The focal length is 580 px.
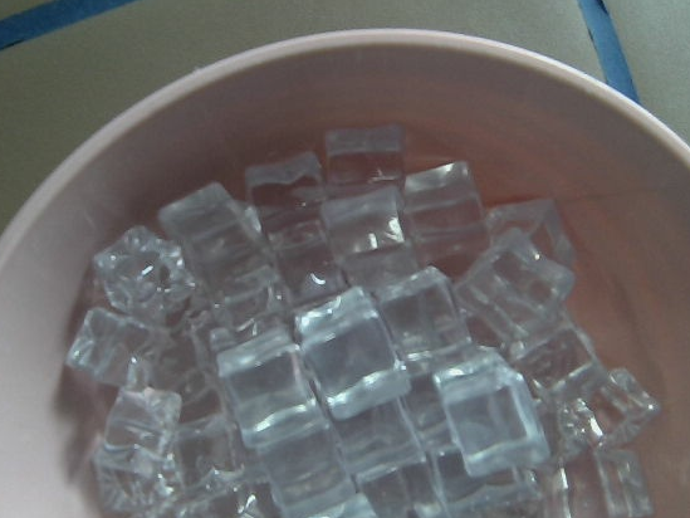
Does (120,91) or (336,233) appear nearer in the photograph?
(336,233)

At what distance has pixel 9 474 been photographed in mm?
142

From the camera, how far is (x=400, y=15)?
22.3cm

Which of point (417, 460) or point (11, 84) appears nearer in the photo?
point (417, 460)

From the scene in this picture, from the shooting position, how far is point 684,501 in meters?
0.17

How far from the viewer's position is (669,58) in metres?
0.23

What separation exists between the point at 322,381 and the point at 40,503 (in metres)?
0.08

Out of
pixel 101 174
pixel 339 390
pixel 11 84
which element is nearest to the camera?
pixel 101 174

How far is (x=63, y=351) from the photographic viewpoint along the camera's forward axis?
0.526ft

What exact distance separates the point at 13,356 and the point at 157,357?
0.129ft

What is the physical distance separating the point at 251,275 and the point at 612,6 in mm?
180

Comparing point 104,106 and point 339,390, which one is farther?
point 104,106

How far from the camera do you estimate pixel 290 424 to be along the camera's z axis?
6.68 inches

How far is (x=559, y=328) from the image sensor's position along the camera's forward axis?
0.576 feet

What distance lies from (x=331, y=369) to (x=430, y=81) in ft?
0.27

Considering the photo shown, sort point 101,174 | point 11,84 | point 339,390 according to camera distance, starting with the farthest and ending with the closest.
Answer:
point 11,84 → point 339,390 → point 101,174

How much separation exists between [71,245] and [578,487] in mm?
166

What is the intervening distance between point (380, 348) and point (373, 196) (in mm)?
44

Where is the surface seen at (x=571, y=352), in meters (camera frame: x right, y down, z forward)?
(0.068, 0.028, 0.178)

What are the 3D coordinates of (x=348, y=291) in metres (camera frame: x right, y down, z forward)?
(0.001, 0.009, 0.170)

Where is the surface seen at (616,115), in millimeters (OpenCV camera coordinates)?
(61, -32, 133)

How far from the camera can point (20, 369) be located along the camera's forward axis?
0.465 ft

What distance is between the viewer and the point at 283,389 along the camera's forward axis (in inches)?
6.65
